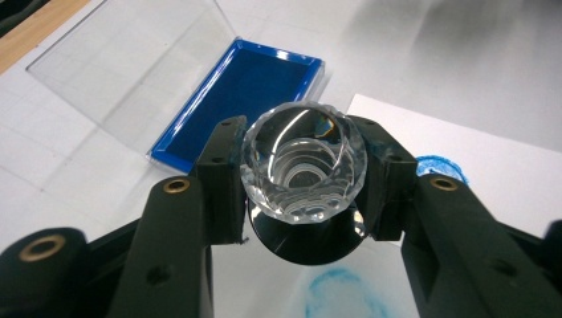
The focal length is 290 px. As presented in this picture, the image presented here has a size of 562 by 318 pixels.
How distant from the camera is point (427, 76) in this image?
24.0 cm

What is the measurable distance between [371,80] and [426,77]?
0.04 m

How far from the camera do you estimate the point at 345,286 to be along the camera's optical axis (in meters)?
0.17

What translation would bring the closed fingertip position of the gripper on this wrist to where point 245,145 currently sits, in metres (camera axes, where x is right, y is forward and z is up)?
(-0.016, -0.012, 0.000)

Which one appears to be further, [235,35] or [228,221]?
[235,35]

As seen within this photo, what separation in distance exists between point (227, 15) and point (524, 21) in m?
0.28

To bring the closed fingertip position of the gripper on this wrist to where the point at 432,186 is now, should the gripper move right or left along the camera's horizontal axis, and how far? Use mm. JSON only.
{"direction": "right", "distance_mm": 36}

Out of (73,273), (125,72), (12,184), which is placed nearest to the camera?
(73,273)

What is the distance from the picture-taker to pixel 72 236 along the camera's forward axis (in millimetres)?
61

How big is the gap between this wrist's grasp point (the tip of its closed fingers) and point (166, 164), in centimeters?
13.1

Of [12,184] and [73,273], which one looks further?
[12,184]

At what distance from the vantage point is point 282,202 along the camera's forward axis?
8.8cm

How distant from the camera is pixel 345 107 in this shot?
232mm

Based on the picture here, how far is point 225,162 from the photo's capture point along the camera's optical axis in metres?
0.08

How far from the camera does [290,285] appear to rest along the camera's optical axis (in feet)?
0.57

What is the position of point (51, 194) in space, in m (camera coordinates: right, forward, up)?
(-0.178, 0.221, -0.027)

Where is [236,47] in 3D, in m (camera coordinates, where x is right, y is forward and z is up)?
(-0.040, 0.256, 0.100)

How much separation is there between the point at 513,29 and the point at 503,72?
0.06 metres

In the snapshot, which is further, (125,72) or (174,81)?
(174,81)

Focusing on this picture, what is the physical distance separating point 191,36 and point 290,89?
14.1 cm

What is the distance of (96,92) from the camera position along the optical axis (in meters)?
0.19

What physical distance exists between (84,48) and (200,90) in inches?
3.24

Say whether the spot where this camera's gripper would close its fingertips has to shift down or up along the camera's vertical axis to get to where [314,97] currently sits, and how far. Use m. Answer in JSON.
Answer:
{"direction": "up", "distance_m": 0.047}

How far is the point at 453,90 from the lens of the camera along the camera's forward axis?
0.754 feet

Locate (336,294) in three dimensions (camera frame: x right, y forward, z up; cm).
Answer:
(3.2, 16.8, -8.0)

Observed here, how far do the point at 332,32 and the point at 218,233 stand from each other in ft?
0.81

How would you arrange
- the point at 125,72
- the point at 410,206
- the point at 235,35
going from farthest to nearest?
the point at 235,35 > the point at 125,72 > the point at 410,206
